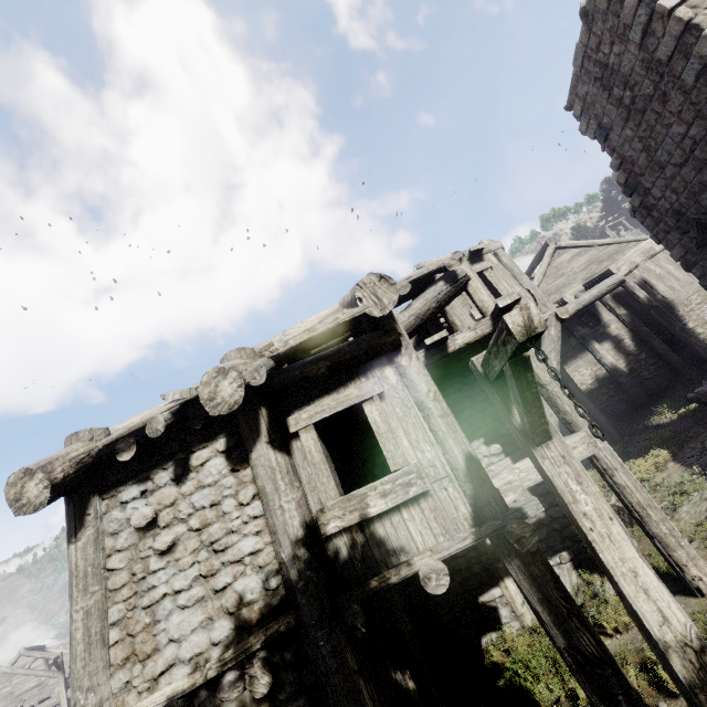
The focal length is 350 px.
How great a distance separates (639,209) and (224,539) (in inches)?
594

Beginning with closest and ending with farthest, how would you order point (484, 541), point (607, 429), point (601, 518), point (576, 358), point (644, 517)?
point (601, 518) < point (644, 517) < point (484, 541) < point (607, 429) < point (576, 358)

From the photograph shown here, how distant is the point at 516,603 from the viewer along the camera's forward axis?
7410 mm

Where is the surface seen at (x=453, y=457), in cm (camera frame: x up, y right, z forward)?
(-125, 120, 423)

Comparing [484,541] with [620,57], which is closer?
[484,541]

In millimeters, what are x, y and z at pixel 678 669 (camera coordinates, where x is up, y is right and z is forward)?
(-2175, 2236, 2430)

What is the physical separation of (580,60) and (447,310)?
8.41 m

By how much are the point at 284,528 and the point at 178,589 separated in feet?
4.86

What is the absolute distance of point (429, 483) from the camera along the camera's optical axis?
4238 millimetres

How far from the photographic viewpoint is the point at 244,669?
3.54 metres

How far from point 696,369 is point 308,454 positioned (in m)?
16.9

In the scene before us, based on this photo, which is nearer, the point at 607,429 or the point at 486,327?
the point at 486,327

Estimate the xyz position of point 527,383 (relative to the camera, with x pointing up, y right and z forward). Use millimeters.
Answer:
(-227, 1302, 2645)

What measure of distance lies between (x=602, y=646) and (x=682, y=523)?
578 cm

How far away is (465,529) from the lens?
4012 millimetres

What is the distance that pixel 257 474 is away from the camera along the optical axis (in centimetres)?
439

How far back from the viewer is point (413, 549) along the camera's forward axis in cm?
402

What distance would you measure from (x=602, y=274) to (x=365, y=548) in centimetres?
1711

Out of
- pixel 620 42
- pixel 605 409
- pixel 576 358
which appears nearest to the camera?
pixel 620 42

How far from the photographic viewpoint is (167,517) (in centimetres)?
453

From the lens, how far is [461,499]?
4125 millimetres

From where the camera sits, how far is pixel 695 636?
246cm

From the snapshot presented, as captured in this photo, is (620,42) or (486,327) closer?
(486,327)
